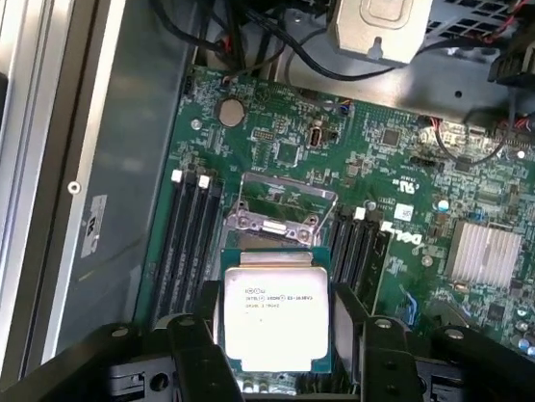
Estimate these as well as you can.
Question: Someone wants to drag the cpu located at (275, 318) to the silver heatsink located at (484, 252). Do they drag it right or left in the picture?
a) right
b) left
Answer: a

Question: On screen, must the silver heatsink located at (484, 252) move down or up to reach the green motherboard located at (394, 161)?
a) down
b) up
Answer: b

Question: In the robot's view, is the silver heatsink located at (484, 252) narrower than 2.5 cm?
a) No
b) Yes
Answer: a

Question: If the robot picked up the cpu located at (275, 318) and carried it over to the green motherboard located at (394, 161), would it move up or down in the image?
a) up
b) down
Answer: a

Question: Pick the cpu located at (275, 318) as your reference: is the green motherboard located at (394, 161) to the left or to the right in the frame?
a) left
b) right
Answer: b

